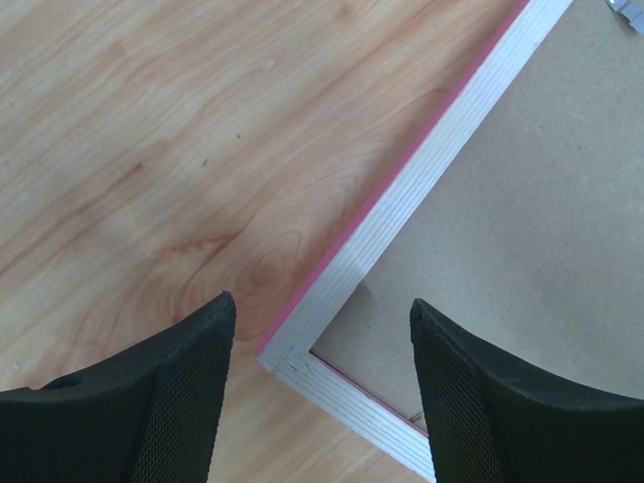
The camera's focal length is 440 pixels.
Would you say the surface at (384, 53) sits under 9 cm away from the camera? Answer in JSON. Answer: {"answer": false}
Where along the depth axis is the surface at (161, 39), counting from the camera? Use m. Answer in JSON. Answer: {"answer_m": 0.163}
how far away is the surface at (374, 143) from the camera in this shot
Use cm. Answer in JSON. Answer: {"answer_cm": 17.9}
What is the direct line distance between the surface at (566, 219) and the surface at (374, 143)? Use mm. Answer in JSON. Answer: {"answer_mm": 90}
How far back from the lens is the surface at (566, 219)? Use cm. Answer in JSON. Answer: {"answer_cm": 18.7}
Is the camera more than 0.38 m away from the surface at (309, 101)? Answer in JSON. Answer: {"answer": false}
